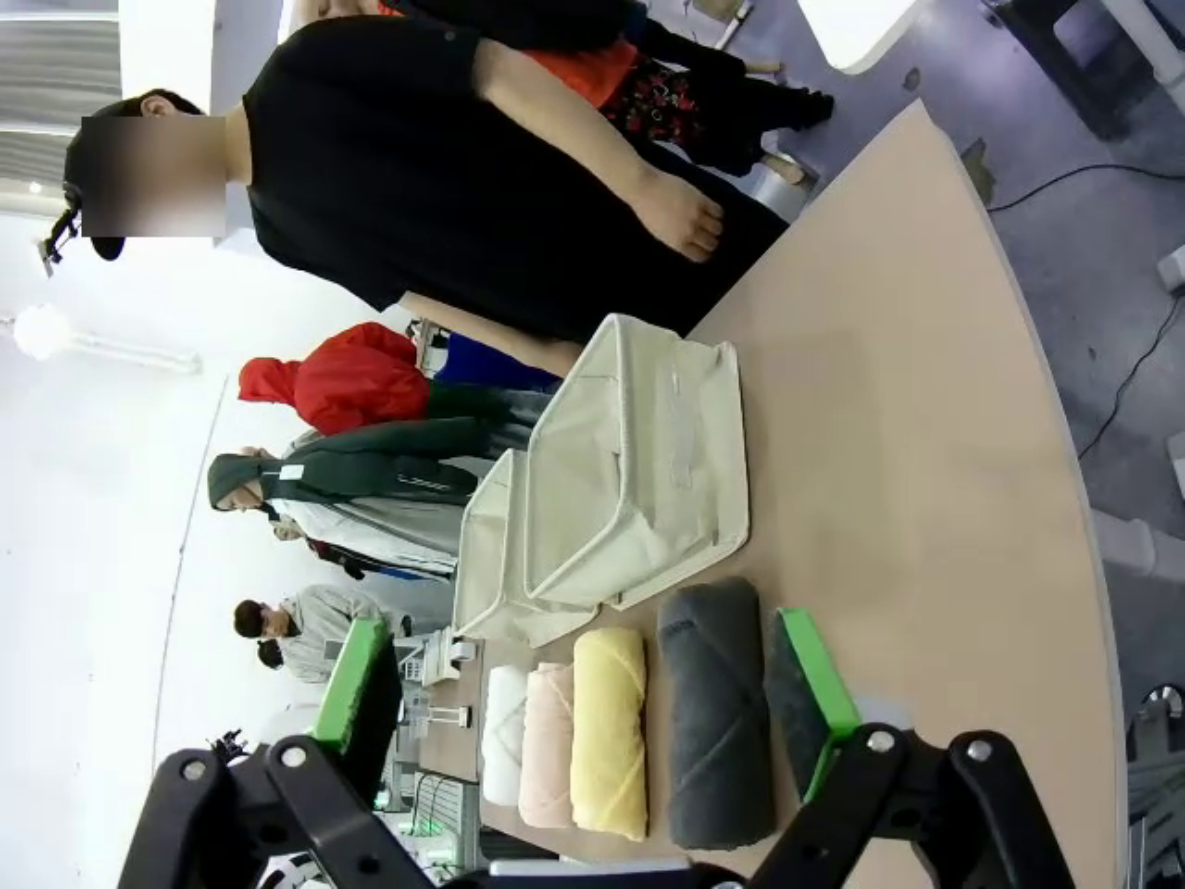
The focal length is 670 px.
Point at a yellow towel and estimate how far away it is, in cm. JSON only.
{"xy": [611, 656], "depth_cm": 67.9}
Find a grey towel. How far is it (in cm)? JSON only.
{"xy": [710, 625], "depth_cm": 50.8}
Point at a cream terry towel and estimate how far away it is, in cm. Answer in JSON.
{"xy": [545, 791], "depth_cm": 76.4}
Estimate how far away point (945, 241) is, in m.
0.419
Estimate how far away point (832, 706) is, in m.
0.103
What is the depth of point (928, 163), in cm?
44.3
